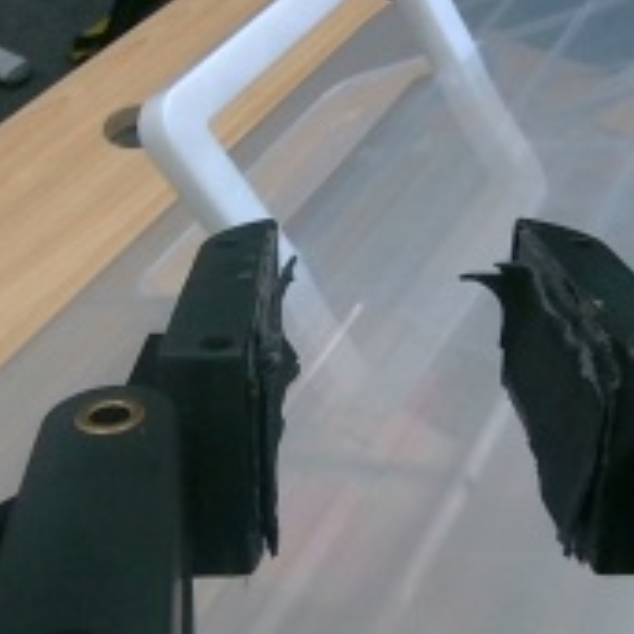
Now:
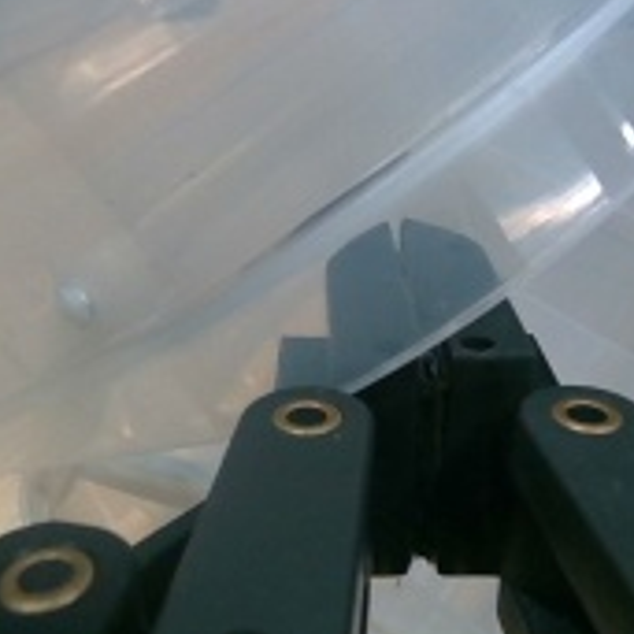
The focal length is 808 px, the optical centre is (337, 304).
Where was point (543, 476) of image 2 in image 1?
on the gripper
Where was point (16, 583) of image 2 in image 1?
on the gripper
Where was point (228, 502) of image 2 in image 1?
on the gripper
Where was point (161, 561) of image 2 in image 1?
on the gripper
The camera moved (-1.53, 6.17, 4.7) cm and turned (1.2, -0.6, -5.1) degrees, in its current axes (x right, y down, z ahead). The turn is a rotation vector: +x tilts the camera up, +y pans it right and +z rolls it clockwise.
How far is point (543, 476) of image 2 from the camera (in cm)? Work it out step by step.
In image 1: it moves with the camera, so can't triangulate
Depth: about 7.3 cm
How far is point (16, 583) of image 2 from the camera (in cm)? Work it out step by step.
In image 1: it moves with the camera, so can't triangulate
Depth: about 6.0 cm
